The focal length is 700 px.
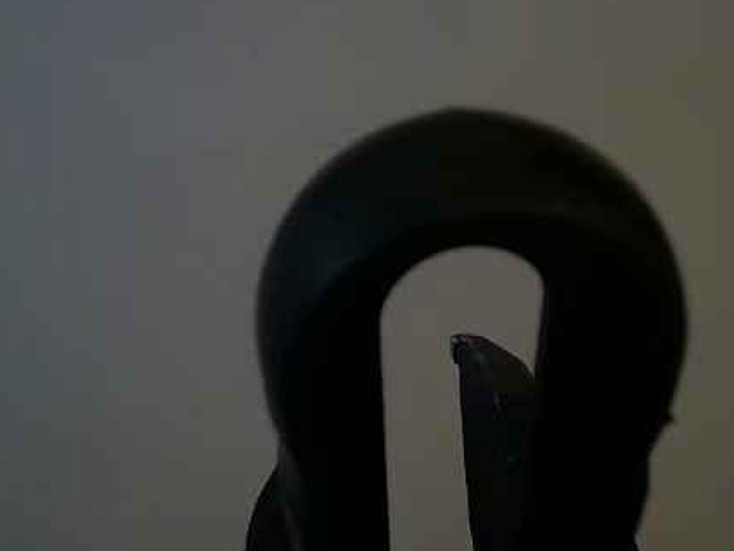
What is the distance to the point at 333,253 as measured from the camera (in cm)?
13.5

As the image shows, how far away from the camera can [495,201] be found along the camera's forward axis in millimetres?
146

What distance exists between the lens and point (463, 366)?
10.4 cm

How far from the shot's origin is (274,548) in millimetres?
78
